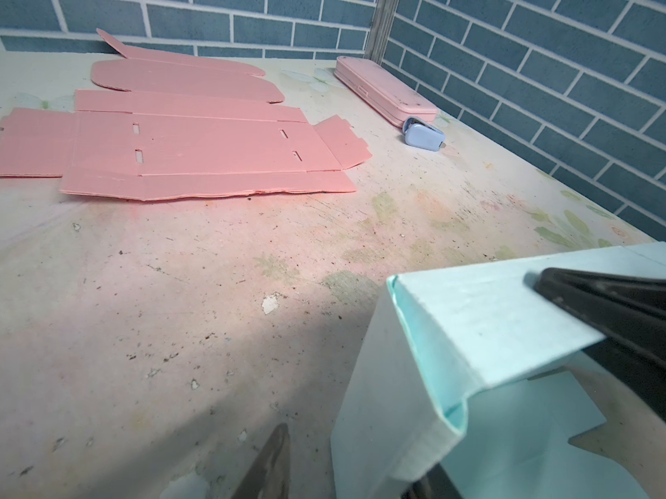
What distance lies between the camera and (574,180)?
527 millimetres

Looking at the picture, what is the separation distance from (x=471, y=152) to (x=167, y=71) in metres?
0.451

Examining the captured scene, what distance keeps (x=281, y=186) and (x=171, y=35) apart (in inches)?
13.62

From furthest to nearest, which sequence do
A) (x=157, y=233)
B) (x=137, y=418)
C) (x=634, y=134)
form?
1. (x=634, y=134)
2. (x=157, y=233)
3. (x=137, y=418)

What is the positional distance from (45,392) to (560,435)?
28.9cm

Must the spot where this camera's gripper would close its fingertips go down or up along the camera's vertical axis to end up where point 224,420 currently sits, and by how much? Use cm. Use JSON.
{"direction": "down", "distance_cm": 2.2}

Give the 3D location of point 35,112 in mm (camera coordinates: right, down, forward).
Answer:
(-260, -112, 264)

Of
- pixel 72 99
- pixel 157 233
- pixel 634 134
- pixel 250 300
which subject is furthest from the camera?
pixel 634 134

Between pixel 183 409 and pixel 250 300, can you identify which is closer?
pixel 183 409

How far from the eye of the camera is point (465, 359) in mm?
59

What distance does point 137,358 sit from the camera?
14.7cm

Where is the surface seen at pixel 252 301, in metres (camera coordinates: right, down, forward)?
(-0.053, 0.033, 0.186)

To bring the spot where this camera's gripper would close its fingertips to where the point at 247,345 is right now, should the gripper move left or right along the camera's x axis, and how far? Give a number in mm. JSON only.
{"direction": "left", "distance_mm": 53}

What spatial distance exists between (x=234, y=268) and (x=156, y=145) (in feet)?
0.509

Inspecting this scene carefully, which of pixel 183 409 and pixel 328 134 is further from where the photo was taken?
pixel 328 134

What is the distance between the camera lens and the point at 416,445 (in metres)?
0.058

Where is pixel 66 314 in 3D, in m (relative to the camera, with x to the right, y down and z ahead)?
(-0.145, 0.033, 0.155)

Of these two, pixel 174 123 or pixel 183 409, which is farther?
pixel 174 123

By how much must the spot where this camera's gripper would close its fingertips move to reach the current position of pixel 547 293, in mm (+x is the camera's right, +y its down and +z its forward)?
(70, -44, 0)

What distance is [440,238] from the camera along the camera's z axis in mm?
284

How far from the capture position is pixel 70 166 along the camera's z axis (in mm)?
228

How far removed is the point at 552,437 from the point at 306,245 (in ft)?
0.686

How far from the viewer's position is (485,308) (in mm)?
77

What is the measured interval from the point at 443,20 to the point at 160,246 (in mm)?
693

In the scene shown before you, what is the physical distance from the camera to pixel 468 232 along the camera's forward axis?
30.5 cm

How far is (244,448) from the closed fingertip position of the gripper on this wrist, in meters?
0.067

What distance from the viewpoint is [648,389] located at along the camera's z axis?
0.072 m
